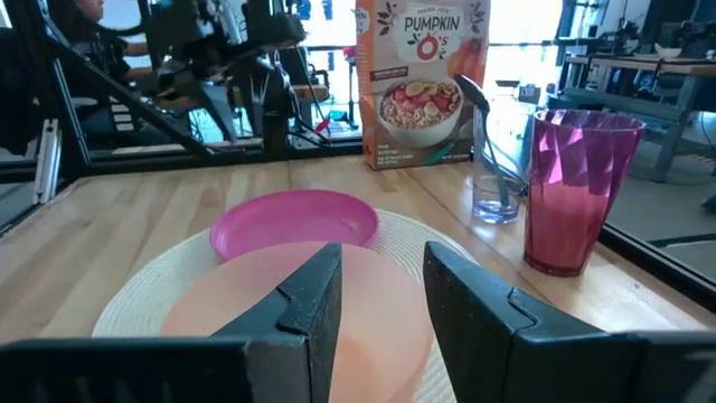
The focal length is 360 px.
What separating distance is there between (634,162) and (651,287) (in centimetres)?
338.4

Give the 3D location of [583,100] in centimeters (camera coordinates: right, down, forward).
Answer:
(205.2, -90.3, 327.0)

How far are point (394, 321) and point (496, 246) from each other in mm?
215

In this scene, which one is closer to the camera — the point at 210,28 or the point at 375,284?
the point at 375,284

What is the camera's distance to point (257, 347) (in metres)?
0.036

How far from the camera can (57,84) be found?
59.2 cm

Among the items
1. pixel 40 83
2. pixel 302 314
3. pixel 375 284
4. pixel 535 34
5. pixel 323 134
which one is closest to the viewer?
pixel 302 314

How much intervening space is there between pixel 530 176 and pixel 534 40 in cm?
445.8

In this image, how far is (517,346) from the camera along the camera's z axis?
0.201 ft

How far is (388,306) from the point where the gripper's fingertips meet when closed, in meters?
0.176

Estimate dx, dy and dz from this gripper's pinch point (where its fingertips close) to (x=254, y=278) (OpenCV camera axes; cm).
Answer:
(-9.1, 4.3, 17.9)

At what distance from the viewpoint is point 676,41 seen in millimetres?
2907

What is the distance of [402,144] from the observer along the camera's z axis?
671 mm

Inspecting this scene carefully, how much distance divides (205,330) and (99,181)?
55.3 cm

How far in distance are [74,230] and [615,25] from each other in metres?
4.309

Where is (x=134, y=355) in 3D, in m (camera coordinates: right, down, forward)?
(-0.021, 0.015, 0.034)

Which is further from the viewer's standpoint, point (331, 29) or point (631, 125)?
point (331, 29)

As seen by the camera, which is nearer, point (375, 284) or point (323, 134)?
point (375, 284)

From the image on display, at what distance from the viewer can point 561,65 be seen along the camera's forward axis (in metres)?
3.674

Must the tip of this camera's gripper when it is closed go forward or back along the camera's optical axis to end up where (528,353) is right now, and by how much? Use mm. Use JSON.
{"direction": "back", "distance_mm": 51}

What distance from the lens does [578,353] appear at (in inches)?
1.86

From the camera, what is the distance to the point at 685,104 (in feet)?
8.346

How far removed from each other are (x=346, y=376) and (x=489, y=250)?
0.777ft

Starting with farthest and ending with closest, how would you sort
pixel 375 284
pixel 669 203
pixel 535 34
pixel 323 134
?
pixel 535 34 > pixel 669 203 > pixel 323 134 > pixel 375 284

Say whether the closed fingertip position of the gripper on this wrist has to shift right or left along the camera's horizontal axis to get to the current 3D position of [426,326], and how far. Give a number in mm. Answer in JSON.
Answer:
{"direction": "right", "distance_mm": 32}

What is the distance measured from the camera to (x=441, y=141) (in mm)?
690

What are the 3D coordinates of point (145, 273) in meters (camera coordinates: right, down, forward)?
(-0.225, 0.079, 0.387)
